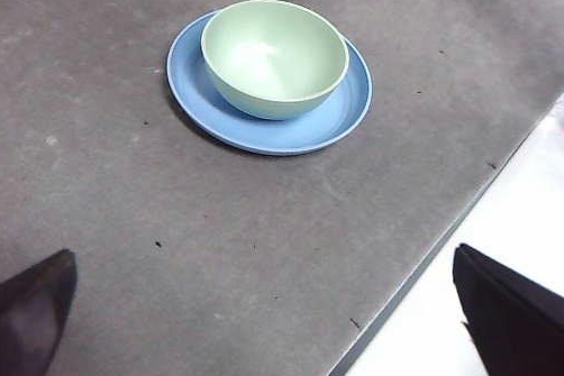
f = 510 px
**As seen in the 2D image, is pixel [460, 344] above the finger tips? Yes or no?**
No.

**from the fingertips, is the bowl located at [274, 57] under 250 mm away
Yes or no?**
No.

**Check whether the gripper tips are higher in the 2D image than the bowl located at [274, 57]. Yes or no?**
No.

